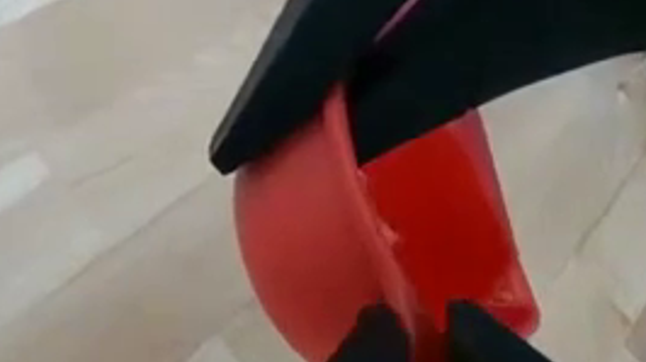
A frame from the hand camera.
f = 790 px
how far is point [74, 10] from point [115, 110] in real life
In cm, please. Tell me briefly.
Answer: The distance separating point [115, 110] and point [74, 10] is roughly 4.7 centimetres.
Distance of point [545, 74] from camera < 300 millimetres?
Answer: Yes.
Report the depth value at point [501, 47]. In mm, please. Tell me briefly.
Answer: The z-distance from the camera to point [501, 47] is 112 millimetres.
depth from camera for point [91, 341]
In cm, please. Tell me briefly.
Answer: From the lens, point [91, 341] is about 26.8 centimetres away.
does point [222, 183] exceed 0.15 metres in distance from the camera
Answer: Yes.
